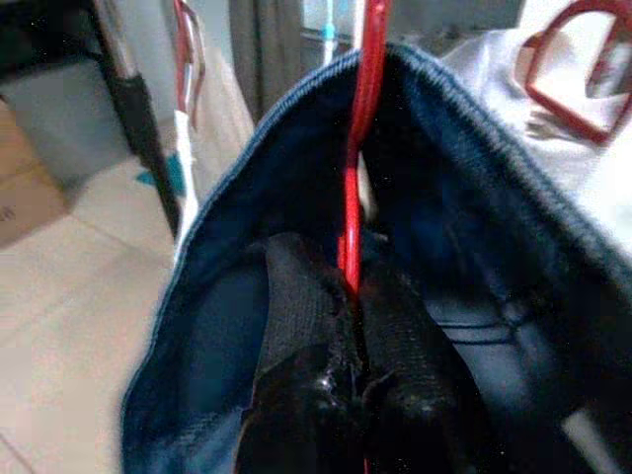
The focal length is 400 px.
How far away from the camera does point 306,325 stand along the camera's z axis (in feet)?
0.21

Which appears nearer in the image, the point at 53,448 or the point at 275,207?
the point at 275,207

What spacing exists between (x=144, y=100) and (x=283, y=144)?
432 mm

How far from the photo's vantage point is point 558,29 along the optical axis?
209 mm

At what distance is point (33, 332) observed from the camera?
94.6 centimetres

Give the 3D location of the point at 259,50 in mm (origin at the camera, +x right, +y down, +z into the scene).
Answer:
(-154, -487, 1062)

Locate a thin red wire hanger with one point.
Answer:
(352, 202)

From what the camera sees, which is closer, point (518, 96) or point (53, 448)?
point (518, 96)

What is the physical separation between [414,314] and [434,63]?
4.6 cm

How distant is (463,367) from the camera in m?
0.06

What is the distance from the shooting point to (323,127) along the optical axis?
9.3 centimetres

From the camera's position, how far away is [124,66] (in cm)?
42.5

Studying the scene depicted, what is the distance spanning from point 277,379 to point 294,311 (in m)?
0.01

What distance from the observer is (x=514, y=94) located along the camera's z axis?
24.6 centimetres

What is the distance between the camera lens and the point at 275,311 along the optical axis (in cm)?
6.9

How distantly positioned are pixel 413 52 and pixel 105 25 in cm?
43.2

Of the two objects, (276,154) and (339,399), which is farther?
(276,154)

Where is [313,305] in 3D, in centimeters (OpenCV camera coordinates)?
(-0.1, 1.2, 6.6)
